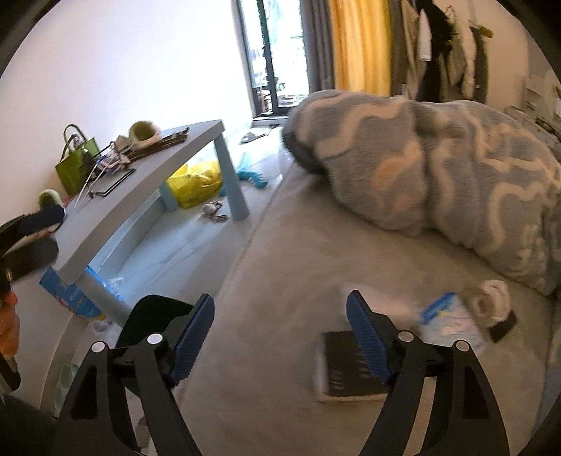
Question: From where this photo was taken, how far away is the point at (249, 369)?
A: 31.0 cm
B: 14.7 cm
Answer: B: 14.7 cm

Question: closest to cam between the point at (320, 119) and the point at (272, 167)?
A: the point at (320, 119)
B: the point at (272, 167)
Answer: A: the point at (320, 119)

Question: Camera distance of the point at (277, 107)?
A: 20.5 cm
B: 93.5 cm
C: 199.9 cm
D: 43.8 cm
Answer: C: 199.9 cm

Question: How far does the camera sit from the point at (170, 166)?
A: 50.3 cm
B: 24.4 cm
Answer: A: 50.3 cm

